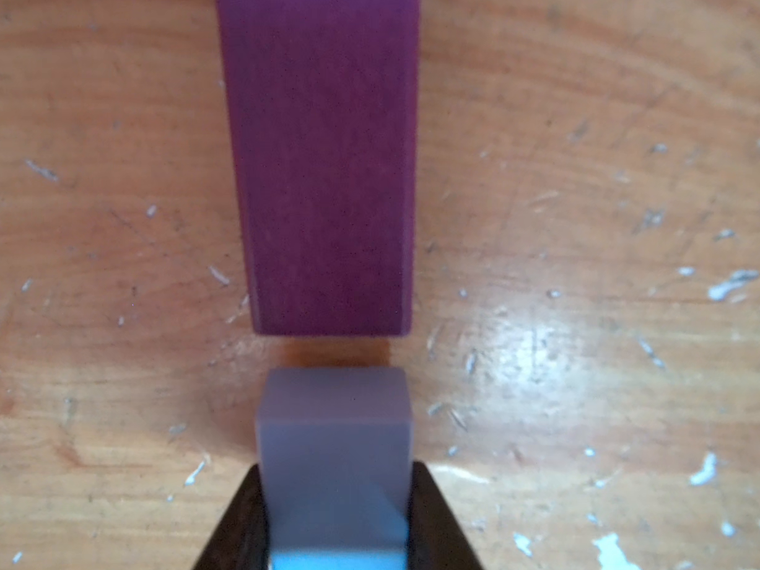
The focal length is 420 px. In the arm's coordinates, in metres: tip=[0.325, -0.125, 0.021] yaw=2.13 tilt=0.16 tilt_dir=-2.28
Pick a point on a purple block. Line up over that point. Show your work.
Purple block: at (344, 257)
Going straight down, the gripper lands at: (337, 484)
Offset right in the picture ~ 0.003 m
Offset up in the picture ~ 0.055 m
Picture right, in the arm's axes = (cos(yaw), sin(yaw)) = (cos(2.13), sin(2.13)) = (-0.531, 0.848)
Picture up, in the arm's axes = (-sin(yaw), cos(yaw)) = (-0.848, -0.531)
Move = offset right * picture right + offset up * picture up = 0.003 * (-0.531, 0.848) + 0.055 * (-0.848, -0.531) = (-0.048, -0.027) m
Target = tip + move = (0.325, -0.125) + (-0.048, -0.027) = (0.277, -0.152) m
Length of the move = sqrt((-0.048)**2 + (-0.027)**2) = 0.055 m
Lined up before the move (within 0.02 m)? 0.055 >= 0.02, so no
